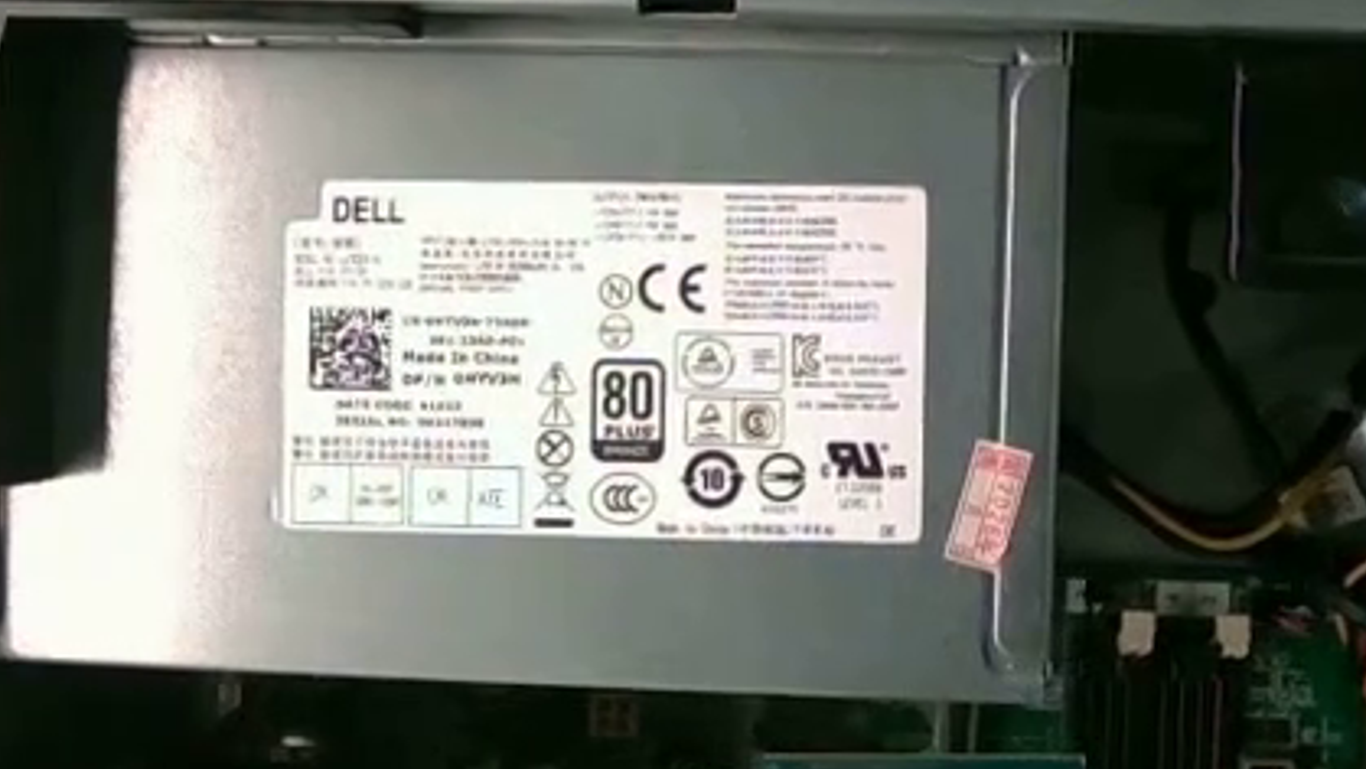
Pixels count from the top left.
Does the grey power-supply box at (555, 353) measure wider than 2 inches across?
Yep
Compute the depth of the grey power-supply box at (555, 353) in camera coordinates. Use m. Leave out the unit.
0.15
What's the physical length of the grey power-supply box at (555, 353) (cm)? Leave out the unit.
11
